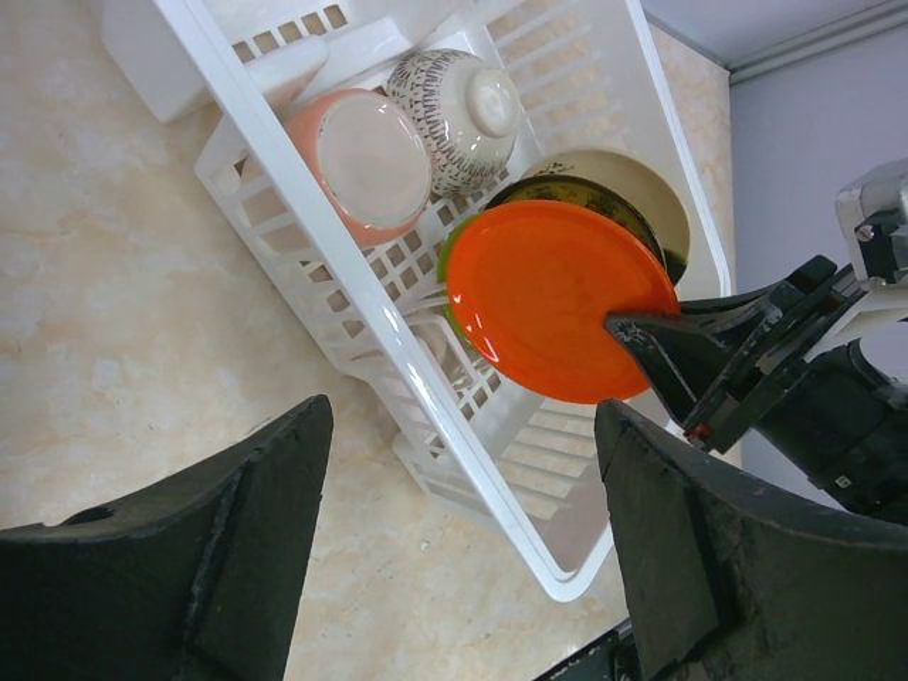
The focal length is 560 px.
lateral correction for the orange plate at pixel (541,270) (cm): right by 4.6
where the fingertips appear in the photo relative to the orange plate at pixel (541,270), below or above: below
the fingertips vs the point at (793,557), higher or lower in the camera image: higher
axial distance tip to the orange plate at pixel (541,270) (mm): 171
